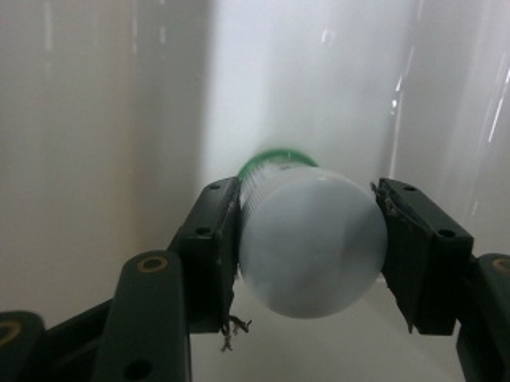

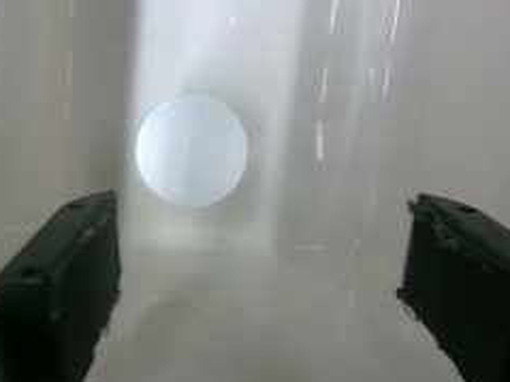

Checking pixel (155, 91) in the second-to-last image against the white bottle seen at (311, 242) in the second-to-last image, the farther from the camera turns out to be pixel (155, 91) in the second-to-last image.
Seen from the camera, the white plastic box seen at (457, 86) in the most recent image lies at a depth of 8.9 in.
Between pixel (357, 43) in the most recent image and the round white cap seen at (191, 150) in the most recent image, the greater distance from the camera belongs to pixel (357, 43) in the most recent image.
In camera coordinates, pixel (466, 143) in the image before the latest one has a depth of 5.9 in.
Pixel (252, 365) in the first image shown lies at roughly 7.3 in from the camera.
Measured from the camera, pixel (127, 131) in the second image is 8.5 in away.
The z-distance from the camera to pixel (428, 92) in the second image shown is 9.3 in.
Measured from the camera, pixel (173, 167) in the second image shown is 6.5 in away.
